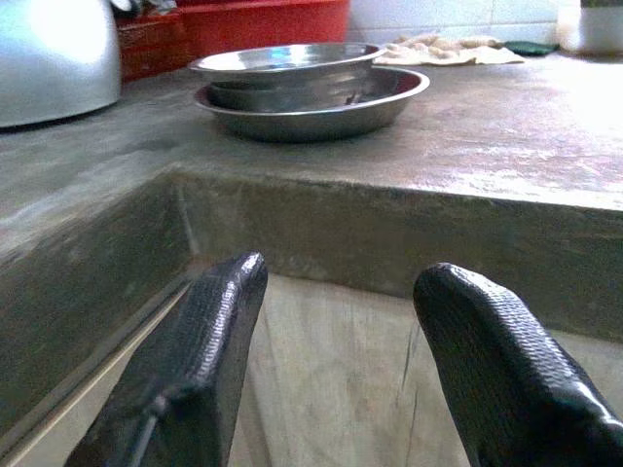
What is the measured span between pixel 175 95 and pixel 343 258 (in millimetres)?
351

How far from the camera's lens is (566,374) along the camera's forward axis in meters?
0.060

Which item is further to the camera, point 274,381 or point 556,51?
point 556,51

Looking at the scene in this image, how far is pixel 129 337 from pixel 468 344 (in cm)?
24.7

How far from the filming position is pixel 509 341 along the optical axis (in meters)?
0.065

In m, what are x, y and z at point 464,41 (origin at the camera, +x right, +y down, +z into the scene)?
(0.240, -0.307, 0.632)

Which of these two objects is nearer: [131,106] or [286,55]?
[286,55]

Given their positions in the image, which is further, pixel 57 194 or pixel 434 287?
pixel 57 194

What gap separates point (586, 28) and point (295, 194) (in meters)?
0.530

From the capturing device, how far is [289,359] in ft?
1.192

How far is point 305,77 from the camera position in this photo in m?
0.280

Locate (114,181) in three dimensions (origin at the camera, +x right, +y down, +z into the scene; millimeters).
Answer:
(-130, -33, 256)

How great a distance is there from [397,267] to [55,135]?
13.17 inches

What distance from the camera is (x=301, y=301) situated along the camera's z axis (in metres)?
0.307

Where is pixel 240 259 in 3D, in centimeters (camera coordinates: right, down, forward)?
(-1.8, 0.6, 9.4)

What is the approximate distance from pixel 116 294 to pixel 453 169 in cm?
21.8

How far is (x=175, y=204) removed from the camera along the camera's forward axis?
28.0 cm

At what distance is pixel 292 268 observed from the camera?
0.281 m

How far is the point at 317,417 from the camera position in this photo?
15.97 inches

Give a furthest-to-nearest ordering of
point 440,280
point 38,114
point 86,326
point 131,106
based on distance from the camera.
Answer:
point 131,106
point 38,114
point 86,326
point 440,280

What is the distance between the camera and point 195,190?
0.272 m

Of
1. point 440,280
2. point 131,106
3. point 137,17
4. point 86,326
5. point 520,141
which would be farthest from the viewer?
point 137,17
